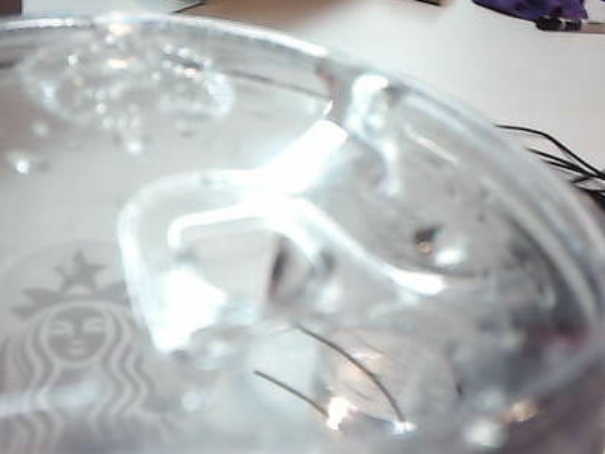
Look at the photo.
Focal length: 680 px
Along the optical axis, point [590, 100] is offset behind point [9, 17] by 22.4cm.
